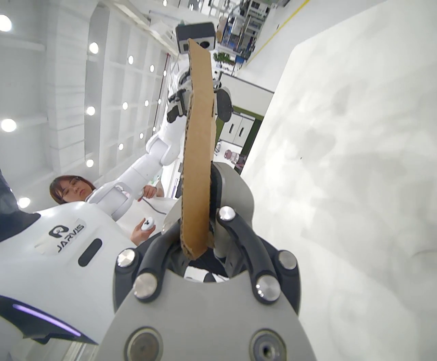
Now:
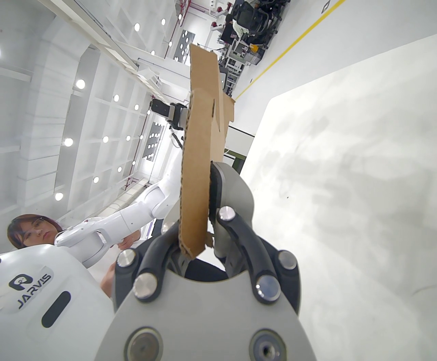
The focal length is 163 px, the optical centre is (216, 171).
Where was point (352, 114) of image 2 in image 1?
[381, 61]
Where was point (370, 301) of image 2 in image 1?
[369, 261]
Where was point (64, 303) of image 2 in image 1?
[96, 247]
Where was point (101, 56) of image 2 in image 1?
[111, 14]
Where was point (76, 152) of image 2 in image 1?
[99, 120]
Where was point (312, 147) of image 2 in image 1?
[333, 103]
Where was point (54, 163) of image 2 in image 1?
[81, 132]
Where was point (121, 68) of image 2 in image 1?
[132, 25]
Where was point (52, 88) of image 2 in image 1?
[67, 55]
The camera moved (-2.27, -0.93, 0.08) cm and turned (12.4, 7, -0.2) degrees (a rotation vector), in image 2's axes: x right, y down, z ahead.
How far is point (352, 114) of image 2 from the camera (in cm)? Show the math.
In image 1: (381, 61)
Lens distortion: too large to triangulate
Depth ≈ 27.6 cm
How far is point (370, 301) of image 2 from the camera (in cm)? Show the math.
In image 1: (369, 261)
Lens distortion: too large to triangulate
Depth ≈ 16.8 cm
